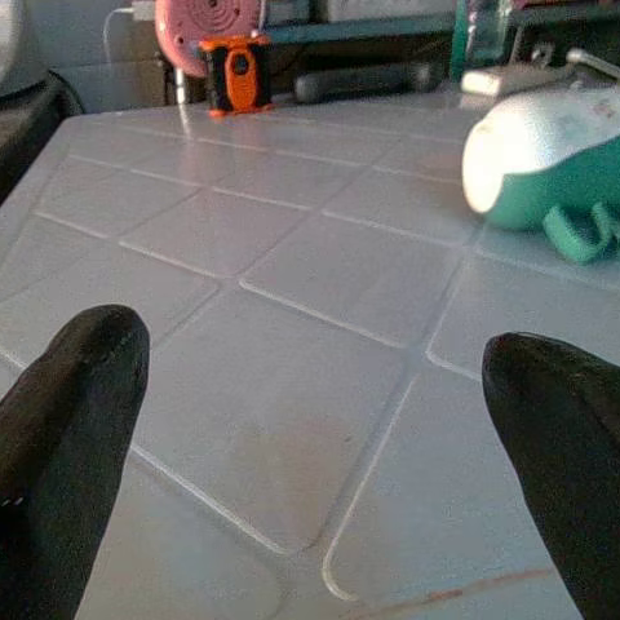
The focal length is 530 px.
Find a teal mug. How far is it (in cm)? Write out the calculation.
Position in the image: (579, 167)
Opposite edges: (571, 90), (584, 263)
Size in the image = sqrt((584 - 571)^2 + (263 - 90)^2) = 173 px
Actual size ≈ 9.7 cm
Depth = focal length * actual size / size in the image = 530 * 9.7 / 173 = 29.7 cm
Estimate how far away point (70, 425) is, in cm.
6.7
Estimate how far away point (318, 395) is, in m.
0.208
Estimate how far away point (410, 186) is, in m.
0.398
